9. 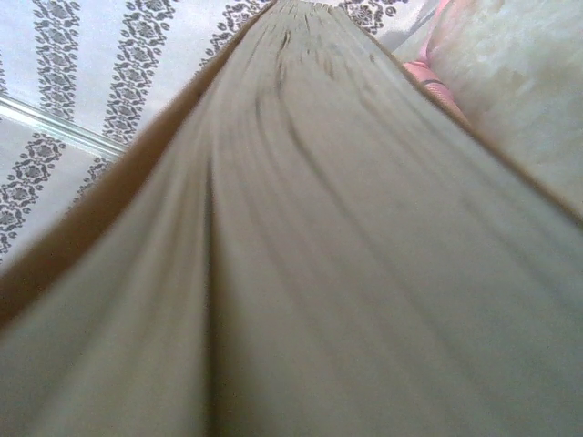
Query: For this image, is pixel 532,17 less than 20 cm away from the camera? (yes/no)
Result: No.
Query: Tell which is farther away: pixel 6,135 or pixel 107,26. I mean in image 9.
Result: pixel 6,135
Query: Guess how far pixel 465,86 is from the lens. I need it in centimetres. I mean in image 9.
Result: Roughly 37.3 cm from the viewpoint.
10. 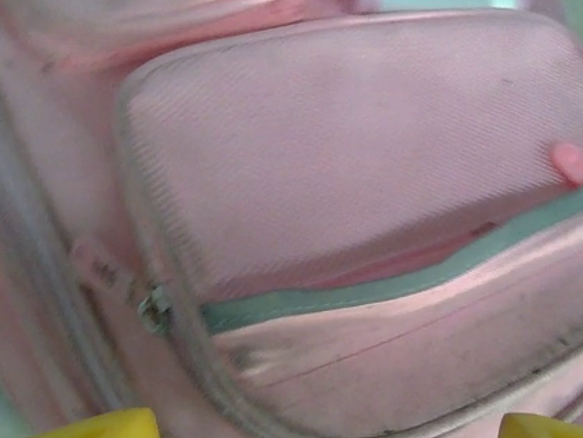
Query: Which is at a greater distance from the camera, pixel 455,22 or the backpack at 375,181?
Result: I'd go with pixel 455,22.
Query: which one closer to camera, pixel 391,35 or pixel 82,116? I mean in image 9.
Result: That's pixel 391,35.
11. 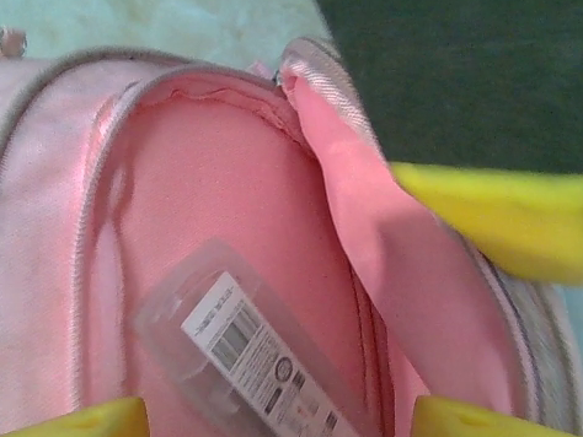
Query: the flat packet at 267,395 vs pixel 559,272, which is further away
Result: the flat packet at 267,395
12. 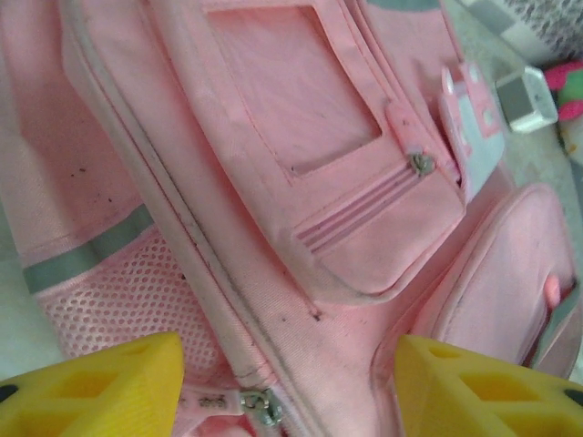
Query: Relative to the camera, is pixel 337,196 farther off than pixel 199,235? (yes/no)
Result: Yes.
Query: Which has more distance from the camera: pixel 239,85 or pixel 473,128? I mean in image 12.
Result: My answer is pixel 473,128.
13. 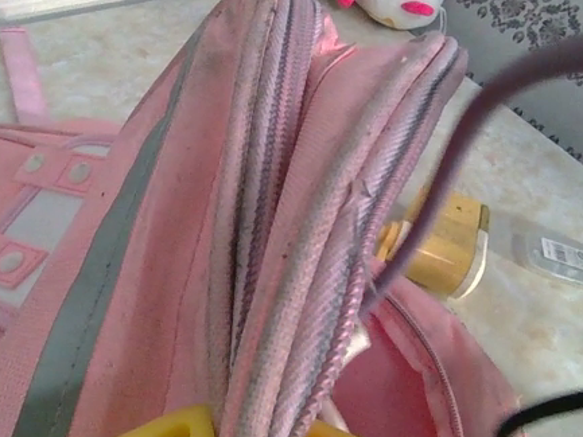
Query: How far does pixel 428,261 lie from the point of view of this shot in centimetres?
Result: About 42.1 cm from the camera.
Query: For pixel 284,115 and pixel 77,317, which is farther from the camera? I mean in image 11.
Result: Pixel 284,115 is the more distant one.
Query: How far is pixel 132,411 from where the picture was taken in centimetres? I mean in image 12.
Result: Close to 6.7 cm.
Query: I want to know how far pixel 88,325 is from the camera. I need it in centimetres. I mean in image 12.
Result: The camera is 13.4 cm from pixel 88,325.
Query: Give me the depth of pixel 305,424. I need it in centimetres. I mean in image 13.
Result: Its depth is about 7.2 cm.
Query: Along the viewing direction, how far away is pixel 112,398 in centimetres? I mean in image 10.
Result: The camera is 16.4 cm from pixel 112,398.
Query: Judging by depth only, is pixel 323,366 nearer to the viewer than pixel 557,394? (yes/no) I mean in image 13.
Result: Yes.
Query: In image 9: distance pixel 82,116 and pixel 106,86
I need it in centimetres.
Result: Somewhere around 14.8 cm.
